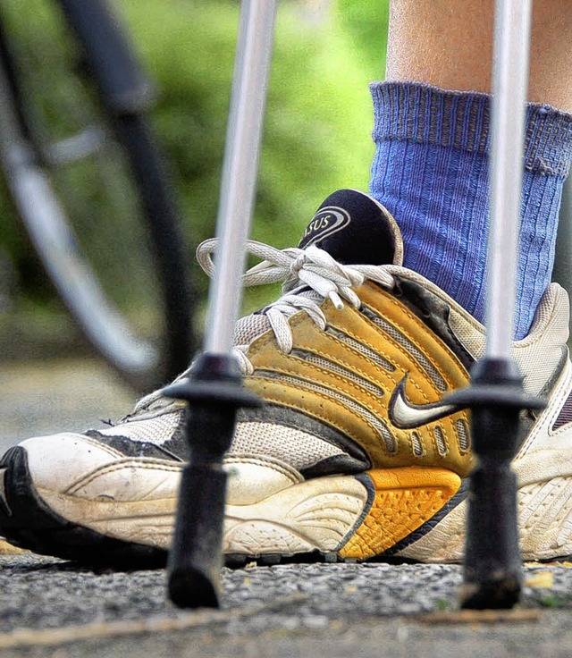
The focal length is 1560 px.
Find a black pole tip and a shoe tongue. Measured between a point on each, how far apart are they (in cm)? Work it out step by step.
Black pole tip: at (492, 594), depth ≈ 60.7 cm
Shoe tongue: at (355, 231), depth ≈ 85.0 cm
Offset across the image ≈ 16.2 cm
Depth offset = 85.0 - 60.7 = 24.3 cm
Straight-line distance = √(offset across the image² + depth offset²) = √(16.2² + 24.3²) = 29.2 cm
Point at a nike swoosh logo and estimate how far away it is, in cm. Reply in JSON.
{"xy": [415, 411], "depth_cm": 83.2}
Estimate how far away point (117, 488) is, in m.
0.781
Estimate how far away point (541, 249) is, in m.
0.894
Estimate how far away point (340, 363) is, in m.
0.829
